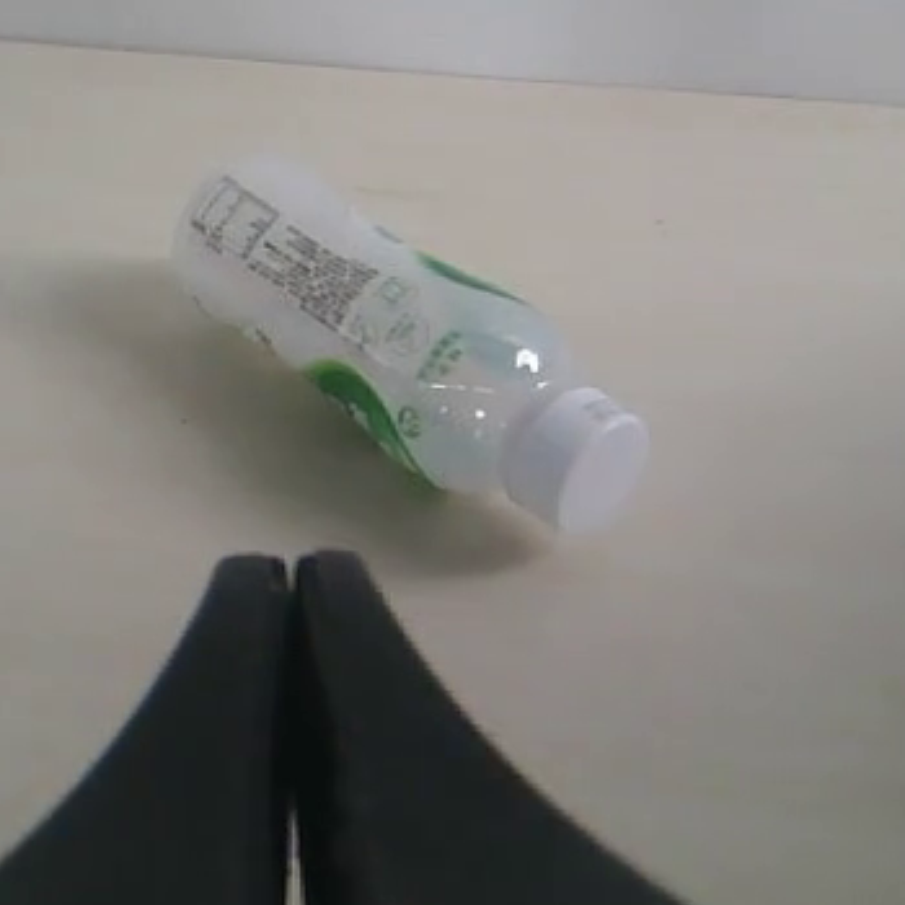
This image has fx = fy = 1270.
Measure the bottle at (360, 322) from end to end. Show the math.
Real size ≈ 16.9 cm
Edge pixels: (181, 215), (631, 485)
Apparent size = √((631 - 181)² + (485 - 215)²) = 525 px
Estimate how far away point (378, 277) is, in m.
0.39
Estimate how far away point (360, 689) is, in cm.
9.0
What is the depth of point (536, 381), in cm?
36.0
